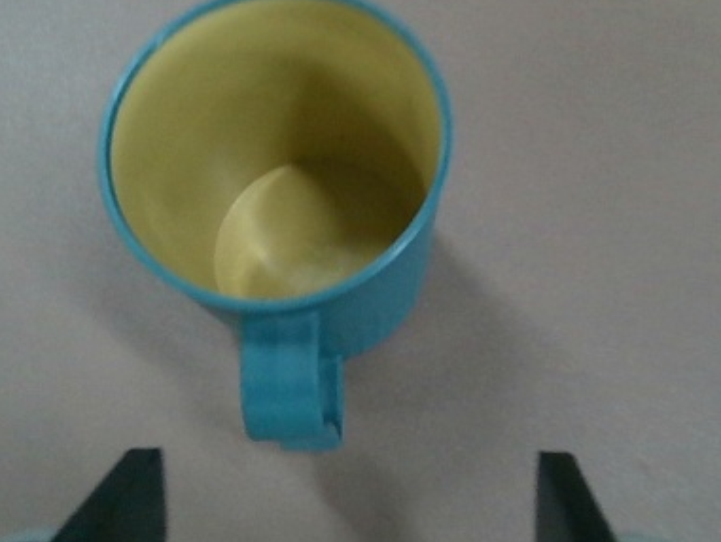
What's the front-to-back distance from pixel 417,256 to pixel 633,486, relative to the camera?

48mm

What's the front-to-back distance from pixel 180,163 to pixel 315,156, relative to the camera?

52mm

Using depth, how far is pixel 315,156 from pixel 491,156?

64mm

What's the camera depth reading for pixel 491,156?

265mm

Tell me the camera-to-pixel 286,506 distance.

235mm

